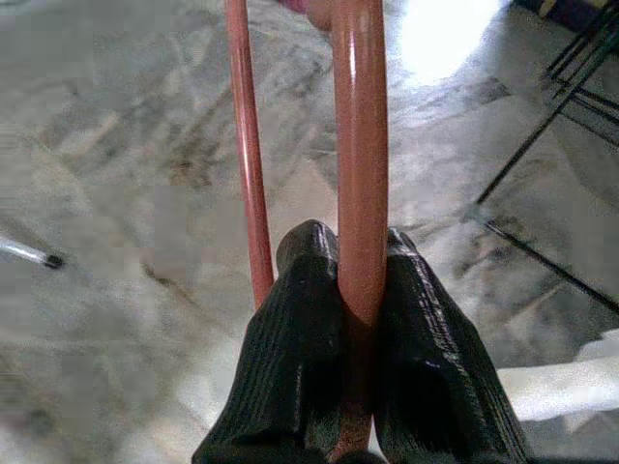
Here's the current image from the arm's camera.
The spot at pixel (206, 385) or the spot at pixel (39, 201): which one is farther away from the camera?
The spot at pixel (39, 201)
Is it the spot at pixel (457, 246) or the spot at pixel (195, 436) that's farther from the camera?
The spot at pixel (457, 246)
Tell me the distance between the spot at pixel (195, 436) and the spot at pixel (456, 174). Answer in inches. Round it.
36 inches
